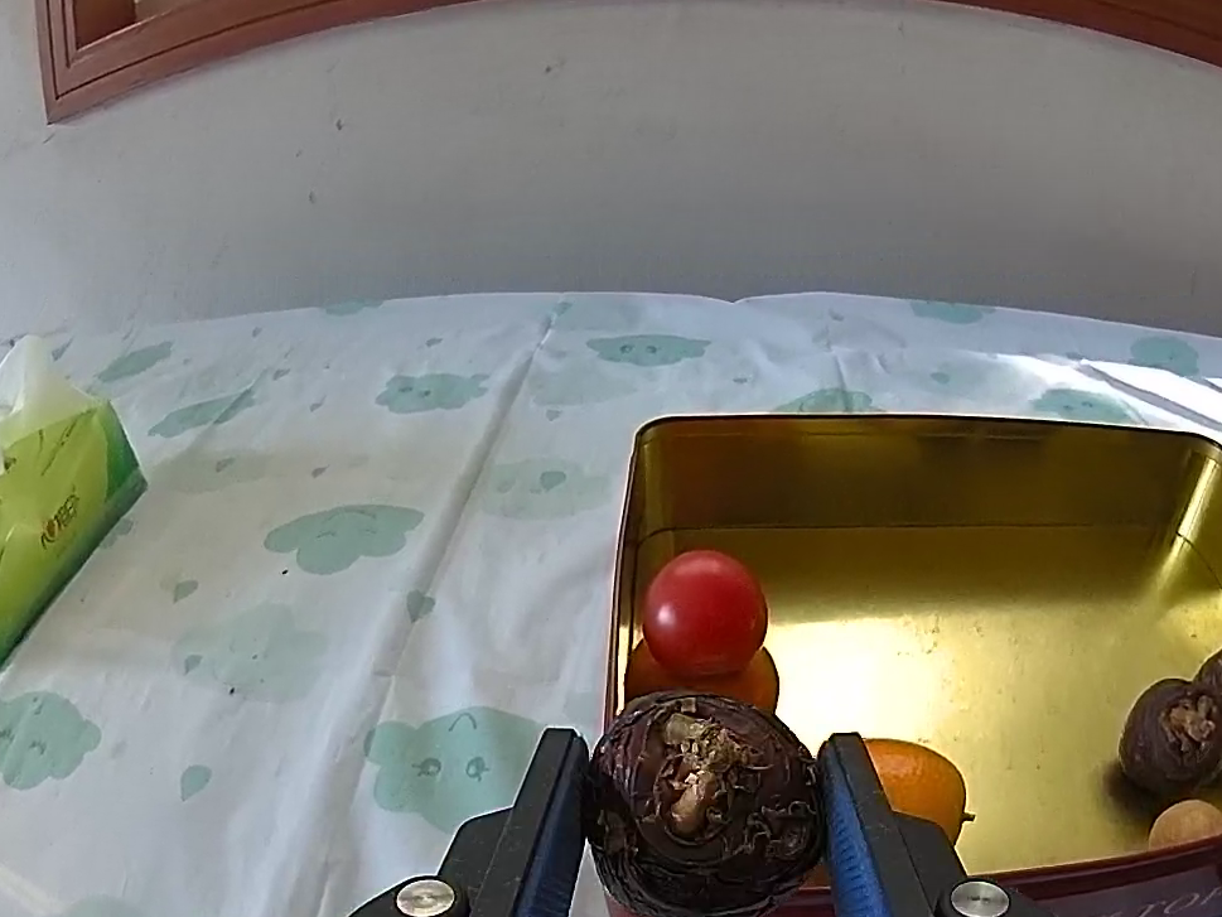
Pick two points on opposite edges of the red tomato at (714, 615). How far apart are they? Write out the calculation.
True span ≈ 3.0 cm
Edges: (642, 615), (767, 615)
Span in pixels = 767 - 642 = 125 px
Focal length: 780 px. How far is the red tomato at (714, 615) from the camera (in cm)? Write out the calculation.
Depth = focal length * true span / span in pixels = 780 * 3.0 / 125 = 18.7 cm
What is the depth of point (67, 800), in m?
0.18
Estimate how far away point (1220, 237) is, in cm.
53.9
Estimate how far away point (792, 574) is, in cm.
27.4
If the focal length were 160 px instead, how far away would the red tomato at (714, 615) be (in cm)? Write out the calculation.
Depth = focal length * true span / span in pixels = 160 * 3.0 / 125 = 3.8 cm
